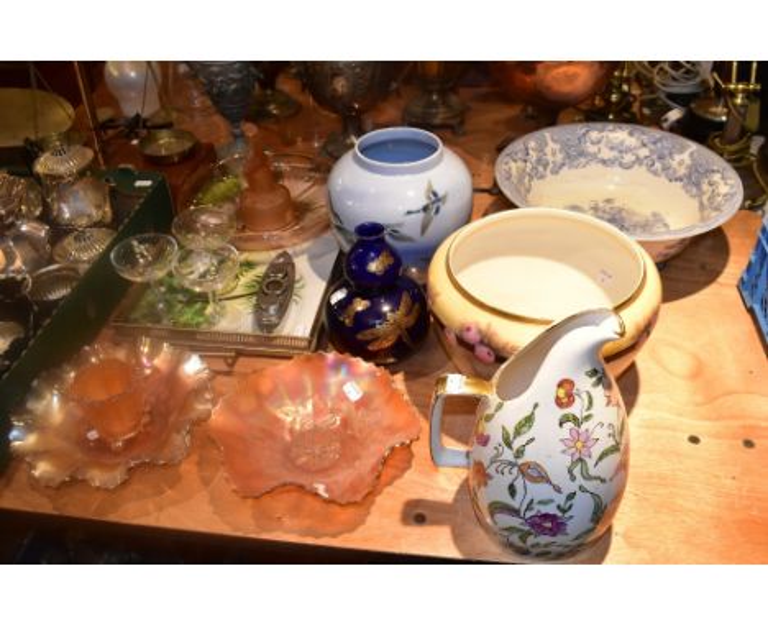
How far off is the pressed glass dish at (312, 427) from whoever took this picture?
About 117.5 centimetres.
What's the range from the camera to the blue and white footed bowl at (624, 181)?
About 143.5 centimetres.
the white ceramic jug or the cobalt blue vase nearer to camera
The white ceramic jug.
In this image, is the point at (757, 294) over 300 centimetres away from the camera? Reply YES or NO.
NO.
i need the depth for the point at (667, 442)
About 115.4 centimetres.
